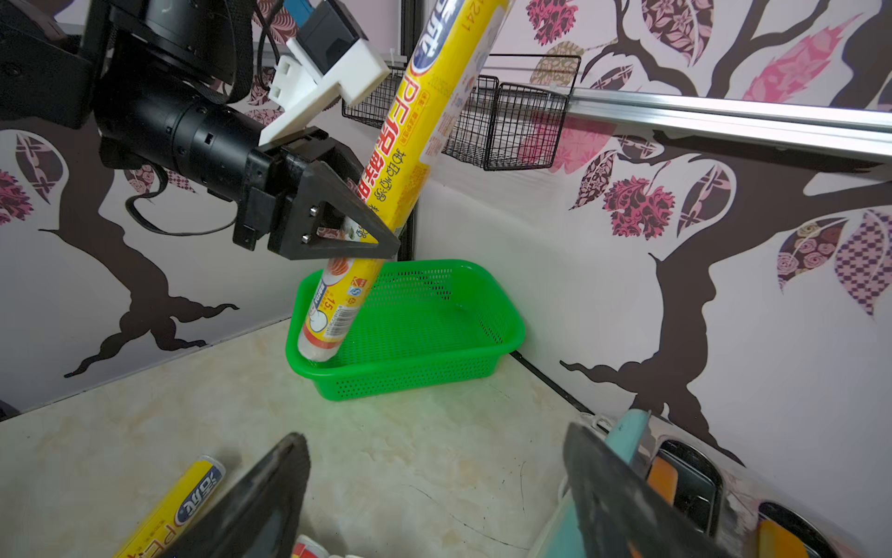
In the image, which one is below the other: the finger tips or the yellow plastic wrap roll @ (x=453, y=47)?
The finger tips appear below the yellow plastic wrap roll @ (x=453, y=47) in the image.
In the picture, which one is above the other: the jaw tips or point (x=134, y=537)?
The jaw tips appear above point (x=134, y=537) in the picture.
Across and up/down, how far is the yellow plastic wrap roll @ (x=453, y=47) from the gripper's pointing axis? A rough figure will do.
Move 0.01m to the right and 0.11m up.
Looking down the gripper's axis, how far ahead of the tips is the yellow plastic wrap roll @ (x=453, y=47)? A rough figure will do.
Estimated 0.16m.
